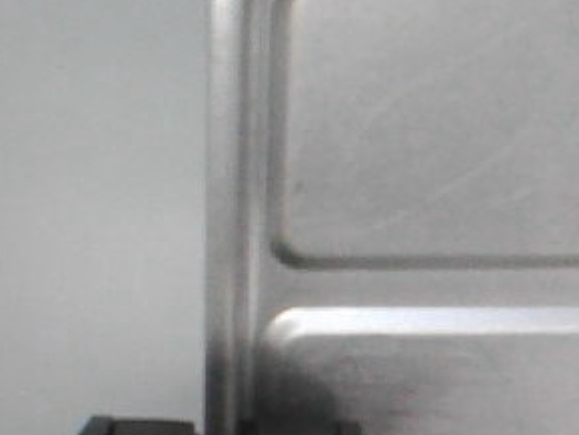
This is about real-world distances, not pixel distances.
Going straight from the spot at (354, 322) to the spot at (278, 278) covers 12 millimetres.
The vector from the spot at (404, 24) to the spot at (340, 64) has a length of 8 millimetres.
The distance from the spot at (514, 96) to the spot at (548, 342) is 33 millimetres.
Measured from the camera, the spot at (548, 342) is 130 millimetres away.
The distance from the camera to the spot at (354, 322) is 125 millimetres.
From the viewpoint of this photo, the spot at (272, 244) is 119 millimetres away.
